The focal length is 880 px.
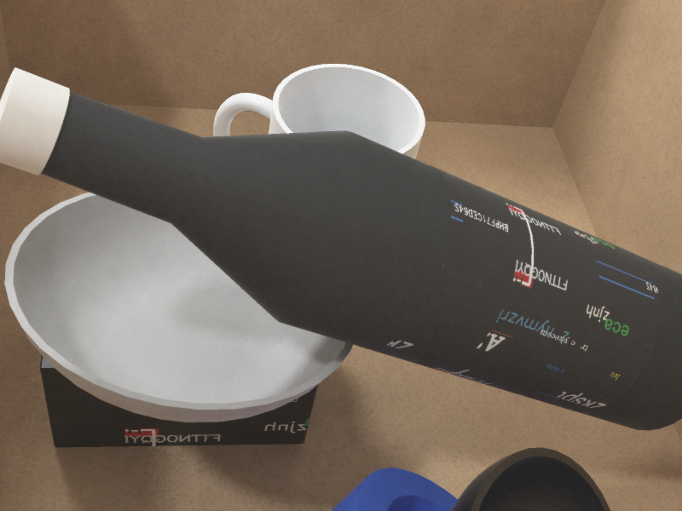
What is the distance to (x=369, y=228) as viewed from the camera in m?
0.296

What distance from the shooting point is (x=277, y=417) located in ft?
1.394

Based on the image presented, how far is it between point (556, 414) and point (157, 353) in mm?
231

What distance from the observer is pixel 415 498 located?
36.5 cm

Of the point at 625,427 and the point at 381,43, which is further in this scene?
the point at 381,43

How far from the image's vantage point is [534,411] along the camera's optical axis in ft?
1.582

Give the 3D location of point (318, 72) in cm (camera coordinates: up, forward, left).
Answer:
(10.6, 50.6, 1.3)

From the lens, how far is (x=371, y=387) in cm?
47.7

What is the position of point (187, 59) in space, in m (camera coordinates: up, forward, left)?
(0.131, 0.582, 0.102)

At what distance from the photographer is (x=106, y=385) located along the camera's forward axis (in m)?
0.303

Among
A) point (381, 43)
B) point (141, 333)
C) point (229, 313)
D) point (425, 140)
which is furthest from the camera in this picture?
point (425, 140)

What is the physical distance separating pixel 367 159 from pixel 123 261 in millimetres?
150

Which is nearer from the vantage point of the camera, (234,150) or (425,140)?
(234,150)

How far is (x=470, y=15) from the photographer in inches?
22.84

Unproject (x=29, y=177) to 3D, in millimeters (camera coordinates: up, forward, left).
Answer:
(49, 545, 194)

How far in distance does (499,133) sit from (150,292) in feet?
1.109

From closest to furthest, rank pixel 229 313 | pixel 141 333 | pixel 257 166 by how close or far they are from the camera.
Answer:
pixel 257 166, pixel 141 333, pixel 229 313

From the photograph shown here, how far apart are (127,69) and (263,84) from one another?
9.2 cm

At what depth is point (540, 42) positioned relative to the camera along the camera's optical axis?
1.974ft

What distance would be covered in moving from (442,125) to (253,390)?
1.103ft

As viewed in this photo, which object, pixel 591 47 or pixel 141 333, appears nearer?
pixel 141 333

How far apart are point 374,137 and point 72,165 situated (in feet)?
0.934

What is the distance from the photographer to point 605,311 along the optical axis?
1.136ft
